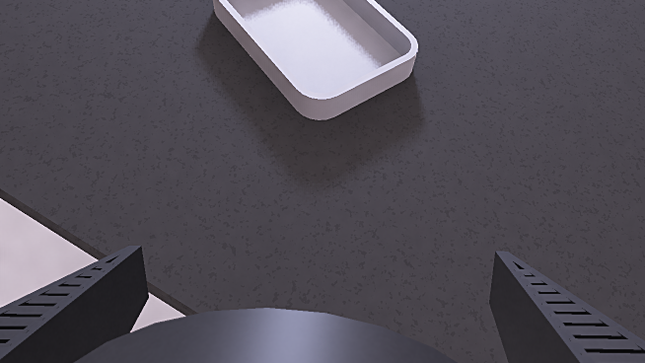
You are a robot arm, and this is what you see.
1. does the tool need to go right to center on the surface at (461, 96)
yes
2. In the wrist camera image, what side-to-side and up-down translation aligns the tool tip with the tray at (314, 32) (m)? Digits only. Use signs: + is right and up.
-0.035, +0.035
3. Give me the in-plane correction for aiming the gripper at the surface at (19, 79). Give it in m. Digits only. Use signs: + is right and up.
-0.282, +0.002
